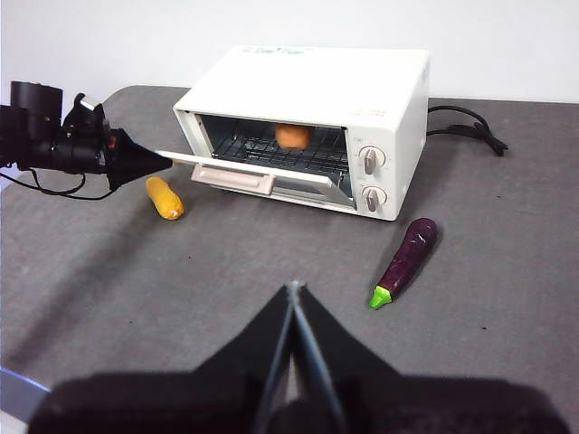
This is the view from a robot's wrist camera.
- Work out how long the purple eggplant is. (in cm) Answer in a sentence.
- A ruler laid along the purple eggplant would read about 15.2 cm.
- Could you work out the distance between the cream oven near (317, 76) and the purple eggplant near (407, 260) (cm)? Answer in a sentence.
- Taking depth into account, the cream oven and the purple eggplant are 31.2 cm apart.
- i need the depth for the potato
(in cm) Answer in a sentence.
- The distance between the lens and the potato is 62.1 cm.
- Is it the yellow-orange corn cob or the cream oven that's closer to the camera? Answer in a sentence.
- For the yellow-orange corn cob versus the cream oven, closer to the camera is the cream oven.
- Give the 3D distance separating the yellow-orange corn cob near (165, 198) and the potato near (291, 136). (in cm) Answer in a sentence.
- The yellow-orange corn cob and the potato sit about 28.3 cm from each other.
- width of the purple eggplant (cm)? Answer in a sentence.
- Side to side, the width of the purple eggplant is about 4.0 cm.
